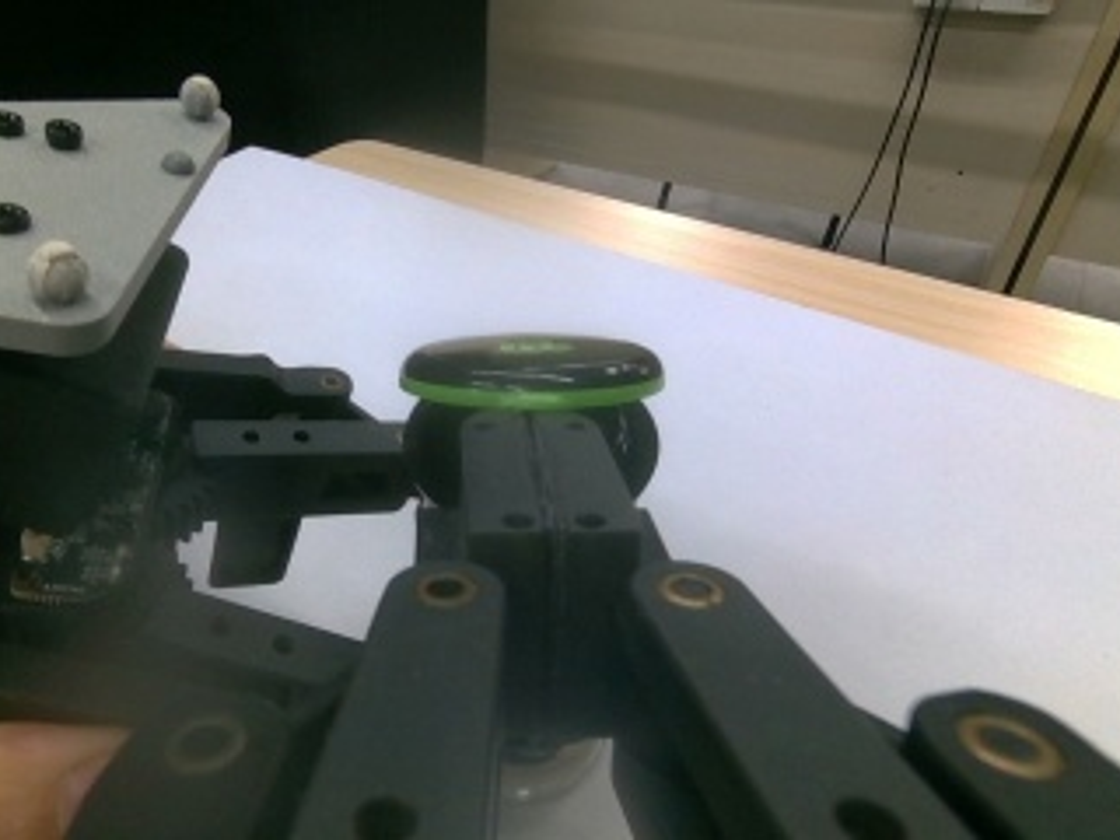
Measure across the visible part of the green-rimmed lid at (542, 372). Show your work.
Real size ≈ 4.1 cm
Edge pixels: (404, 372), (663, 372)
Apparent size = 663 − 404 = 259 px
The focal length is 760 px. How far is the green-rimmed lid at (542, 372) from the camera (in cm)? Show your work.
Distance from the camera = focal length × real size ÷ apparent size = 760 × 4.1 ÷ 259 = 12.0 cm
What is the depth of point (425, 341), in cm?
33.7
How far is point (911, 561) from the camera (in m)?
0.228
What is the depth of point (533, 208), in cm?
48.9
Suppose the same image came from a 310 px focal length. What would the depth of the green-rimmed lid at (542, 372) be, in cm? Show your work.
Distance from the camera = focal length × real size ÷ apparent size = 310 × 4.1 ÷ 259 = 4.9 cm
